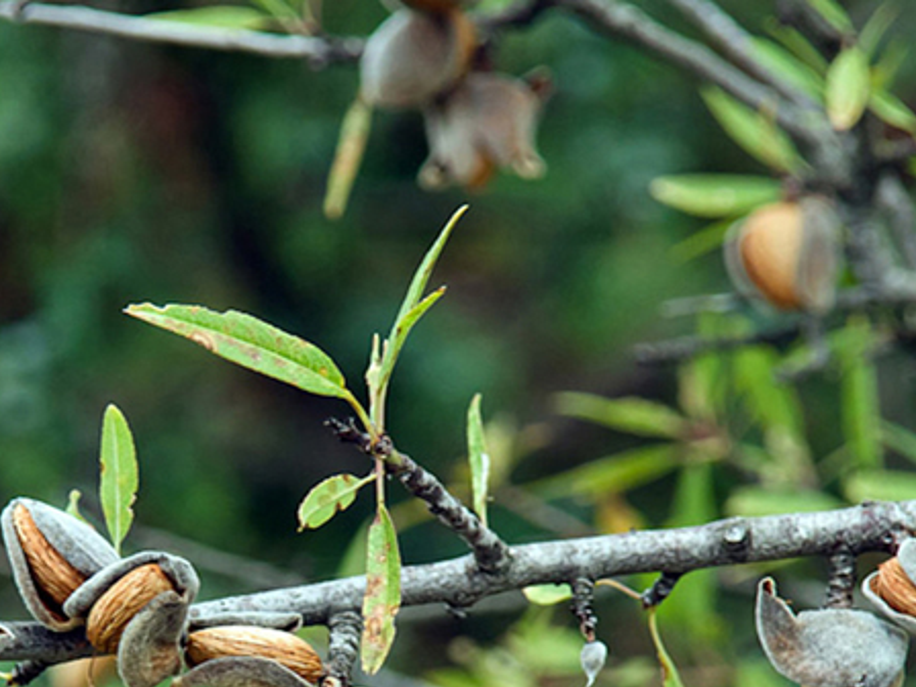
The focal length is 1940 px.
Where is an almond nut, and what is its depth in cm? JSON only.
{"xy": [256, 647], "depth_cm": 42.7}
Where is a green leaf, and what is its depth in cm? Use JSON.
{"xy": [250, 346], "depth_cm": 41.4}
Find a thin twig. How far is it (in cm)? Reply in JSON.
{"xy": [430, 495], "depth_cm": 42.2}
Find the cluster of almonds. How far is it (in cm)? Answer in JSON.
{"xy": [160, 651], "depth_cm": 42.2}
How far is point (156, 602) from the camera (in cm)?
41.4
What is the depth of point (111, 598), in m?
0.420
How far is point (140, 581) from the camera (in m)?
0.420
